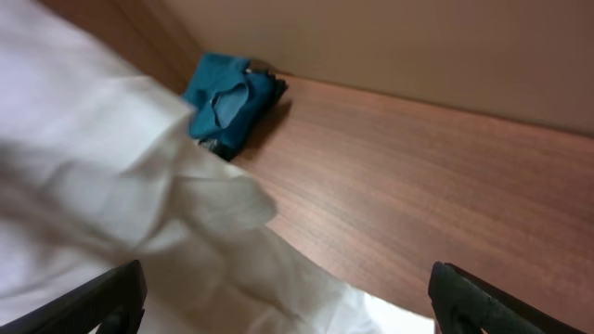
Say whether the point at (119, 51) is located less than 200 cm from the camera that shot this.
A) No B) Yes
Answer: B
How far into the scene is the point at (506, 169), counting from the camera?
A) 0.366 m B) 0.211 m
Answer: A
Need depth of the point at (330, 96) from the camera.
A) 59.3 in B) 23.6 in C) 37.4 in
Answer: B
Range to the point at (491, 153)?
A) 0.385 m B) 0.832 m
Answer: A
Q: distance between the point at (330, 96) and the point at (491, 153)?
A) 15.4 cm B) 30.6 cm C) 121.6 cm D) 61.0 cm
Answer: B
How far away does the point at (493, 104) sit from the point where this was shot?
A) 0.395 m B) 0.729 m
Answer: A
